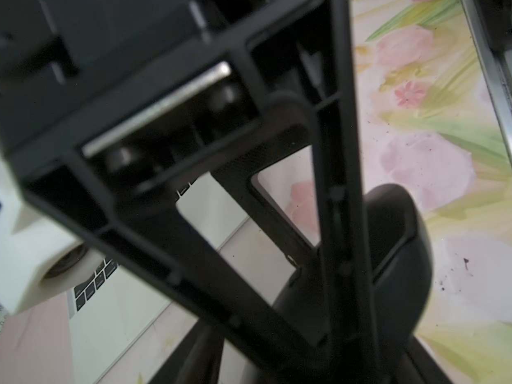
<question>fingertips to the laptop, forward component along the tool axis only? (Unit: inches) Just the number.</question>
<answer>6.7</answer>
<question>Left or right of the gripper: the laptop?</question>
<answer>left</answer>
